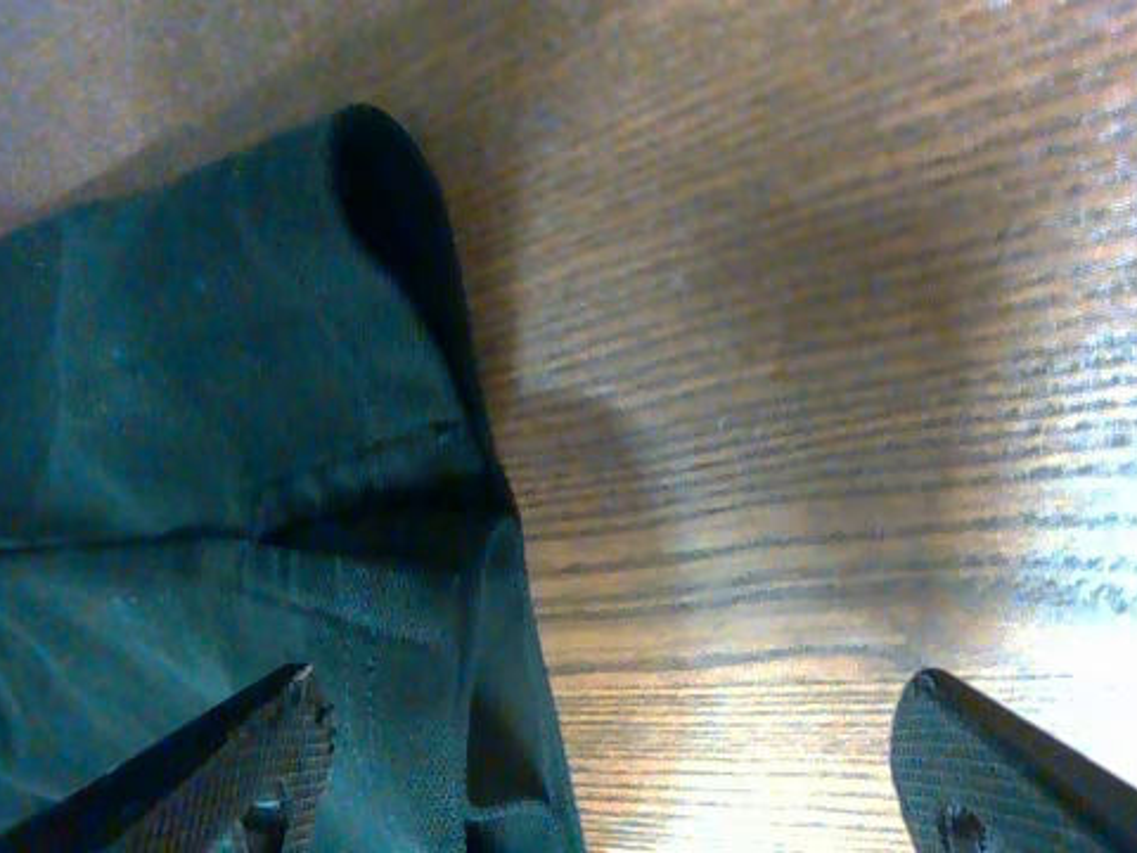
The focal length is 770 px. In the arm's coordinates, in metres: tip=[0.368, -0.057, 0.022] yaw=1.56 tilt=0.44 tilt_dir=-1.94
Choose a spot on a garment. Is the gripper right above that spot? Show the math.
Garment: pixel (188, 498)
Going straight down, the gripper lands at: (692, 593)
Gap right in the image ≈ -0.107 m
Gap up in the image ≈ 0.001 m
Image right, in the arm's axes = (cos(yaw), sin(yaw)) = (cos(1.56), sin(1.56)) = (0.011, 1.000)
Image up, in the arm's axes = (-sin(yaw), cos(yaw)) = (-1.000, 0.011)
Move = gap right × image right + gap up × image up = -0.107 × (0.011, 1.000) + 0.001 × (-1.000, 0.011) = (-0.002, -0.107) m
New position = tip + move = (0.368, -0.057) + (-0.002, -0.107) = (0.366, -0.164) m
Distance to move = √((-0.002)² + (-0.107)²) = 0.107 m
Lined up (within 0.02 m)? 0.107 ≥ 0.02, so no
